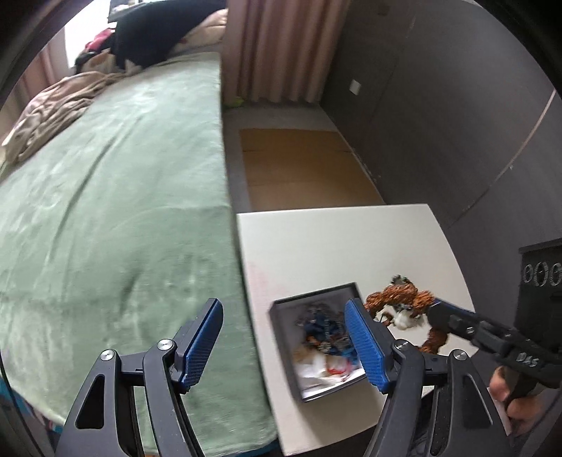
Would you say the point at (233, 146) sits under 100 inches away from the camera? Yes
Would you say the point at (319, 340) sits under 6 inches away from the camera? No
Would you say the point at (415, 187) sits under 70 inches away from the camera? Yes
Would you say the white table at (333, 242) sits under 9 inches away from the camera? No
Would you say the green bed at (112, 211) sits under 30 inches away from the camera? Yes
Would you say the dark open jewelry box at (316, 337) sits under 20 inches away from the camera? Yes
